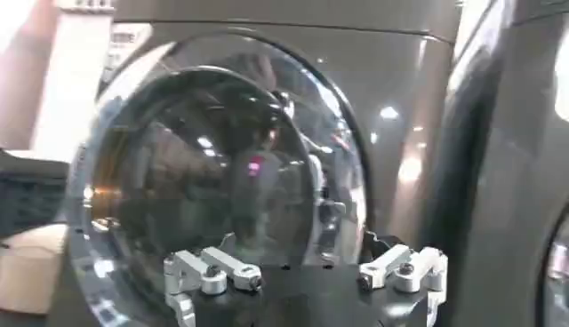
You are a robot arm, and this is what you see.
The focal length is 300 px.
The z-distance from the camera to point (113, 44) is 53.7 centimetres.
